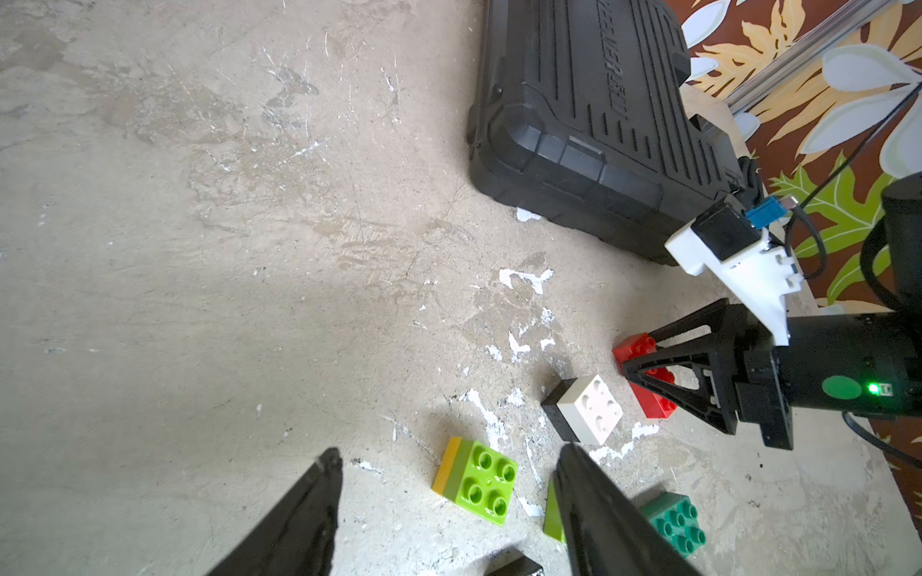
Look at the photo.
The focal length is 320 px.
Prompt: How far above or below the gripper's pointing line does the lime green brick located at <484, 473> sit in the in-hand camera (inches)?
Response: down by 3.2

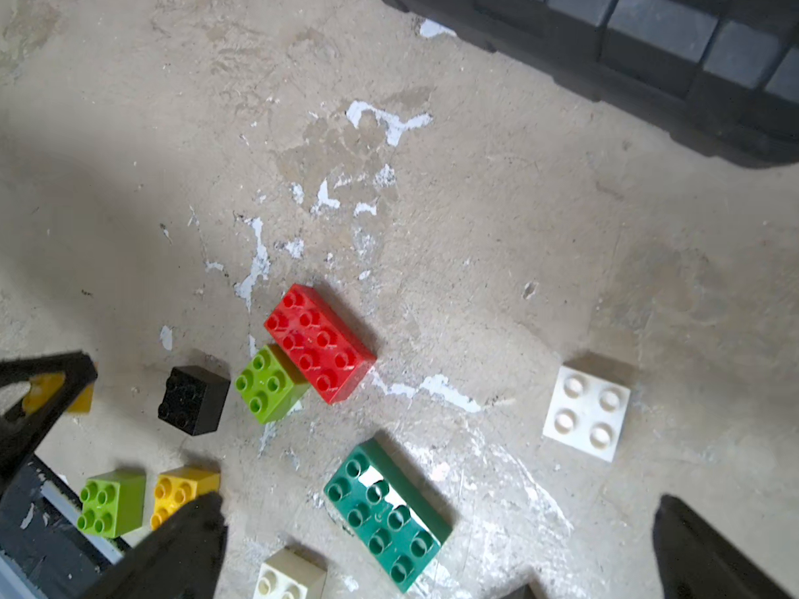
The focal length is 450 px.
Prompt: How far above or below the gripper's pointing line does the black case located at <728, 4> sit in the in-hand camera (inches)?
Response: up by 3.8

